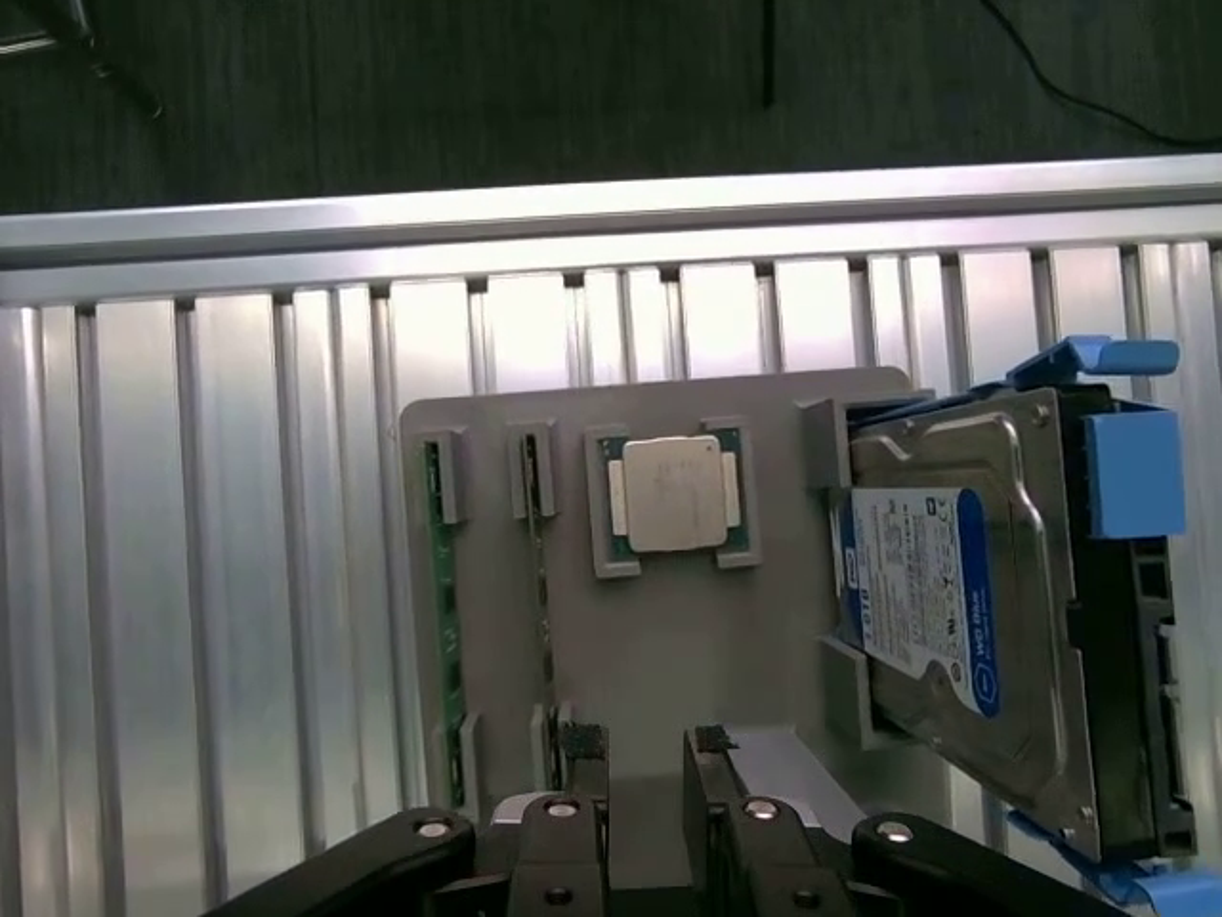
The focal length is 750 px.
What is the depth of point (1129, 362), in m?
0.15
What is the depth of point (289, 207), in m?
0.31
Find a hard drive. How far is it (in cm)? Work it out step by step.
Location: (1012, 625)
Opposite edges: (987, 393), (1026, 814)
Span in the image = √((1026 − 987)² + (814 − 393)²) = 423 px
Physical span ≈ 10.1 cm
Distance from the camera = focal length × physical span / span in the image = 750 × 10.1 / 423 = 17.9 cm
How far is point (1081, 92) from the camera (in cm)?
122.6
